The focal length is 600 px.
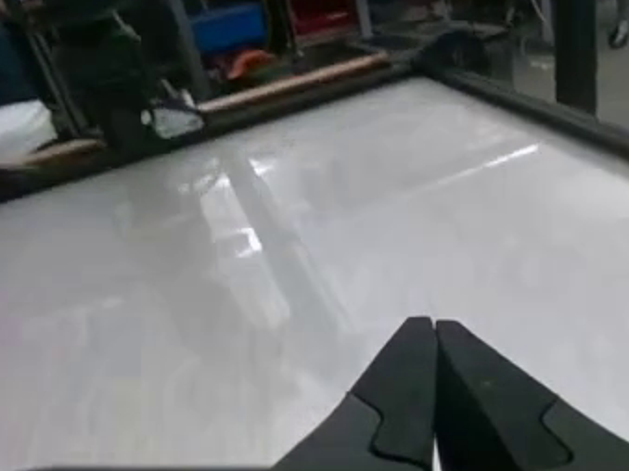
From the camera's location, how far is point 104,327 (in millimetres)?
412

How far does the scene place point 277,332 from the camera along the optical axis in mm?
362

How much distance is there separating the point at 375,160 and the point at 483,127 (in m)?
0.112

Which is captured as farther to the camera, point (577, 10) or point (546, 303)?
point (577, 10)

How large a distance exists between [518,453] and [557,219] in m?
0.366

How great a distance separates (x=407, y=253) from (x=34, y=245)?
1.124ft

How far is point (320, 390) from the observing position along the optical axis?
0.310 m

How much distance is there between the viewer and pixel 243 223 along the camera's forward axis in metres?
0.501

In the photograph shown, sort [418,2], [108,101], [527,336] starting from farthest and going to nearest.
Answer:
[418,2] → [108,101] → [527,336]

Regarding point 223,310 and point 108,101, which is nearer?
point 223,310

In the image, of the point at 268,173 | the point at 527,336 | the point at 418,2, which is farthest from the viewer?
the point at 418,2

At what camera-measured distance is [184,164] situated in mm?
662

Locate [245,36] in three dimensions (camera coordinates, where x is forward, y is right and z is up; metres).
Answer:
(3.443, -0.374, 1.116)

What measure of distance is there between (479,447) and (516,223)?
352mm

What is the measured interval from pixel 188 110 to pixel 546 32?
3.505m

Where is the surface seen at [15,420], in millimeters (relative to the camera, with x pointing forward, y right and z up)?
(348, -162, -101)

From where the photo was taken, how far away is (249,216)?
20.17 inches

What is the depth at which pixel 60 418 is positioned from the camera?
0.341m

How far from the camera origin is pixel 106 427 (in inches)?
12.81

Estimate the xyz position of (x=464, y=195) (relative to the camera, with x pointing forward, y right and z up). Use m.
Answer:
(0.456, 0.116, 0.031)

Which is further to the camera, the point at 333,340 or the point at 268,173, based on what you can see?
the point at 268,173

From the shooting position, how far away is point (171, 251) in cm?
49.0

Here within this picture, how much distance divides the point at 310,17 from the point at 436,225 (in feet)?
11.420
